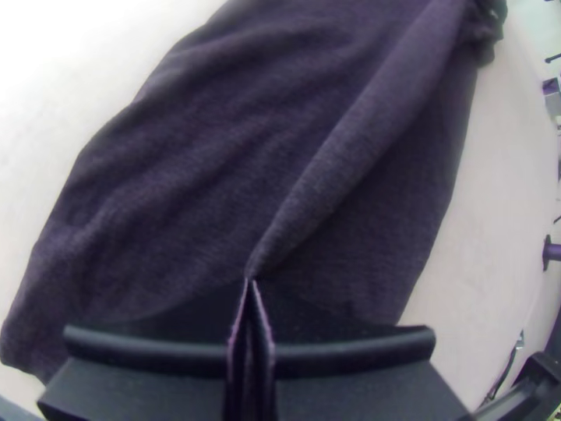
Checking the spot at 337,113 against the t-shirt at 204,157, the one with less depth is the t-shirt at 204,157.
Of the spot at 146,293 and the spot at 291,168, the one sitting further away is the spot at 291,168.
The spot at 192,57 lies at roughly 5.0 inches from the camera.
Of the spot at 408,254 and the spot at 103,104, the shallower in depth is the spot at 103,104.
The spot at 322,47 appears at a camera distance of 6.0 inches.
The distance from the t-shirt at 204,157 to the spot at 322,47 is 4.2 inches.
